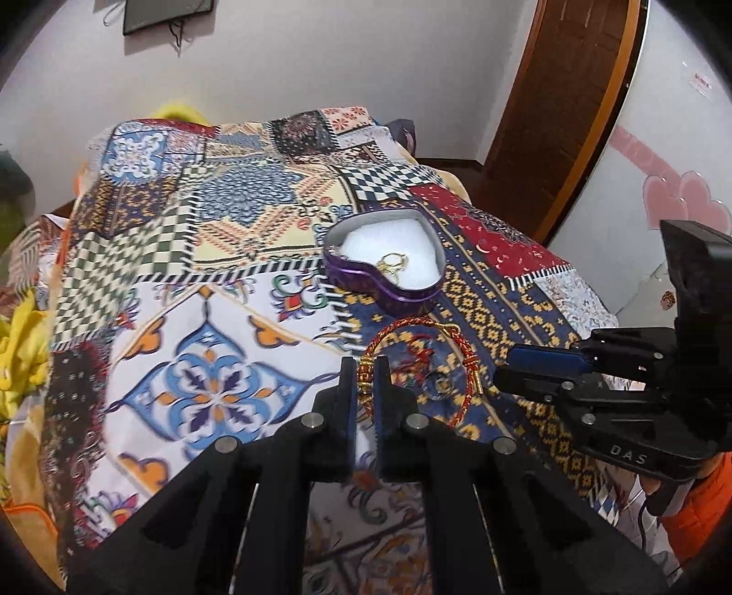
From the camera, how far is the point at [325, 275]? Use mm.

Close to 240 millimeters.

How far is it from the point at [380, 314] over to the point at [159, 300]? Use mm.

Just about 172 millimeters.

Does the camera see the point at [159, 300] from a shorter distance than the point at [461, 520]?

No

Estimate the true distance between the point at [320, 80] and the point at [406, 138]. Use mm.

roughly 540 millimeters

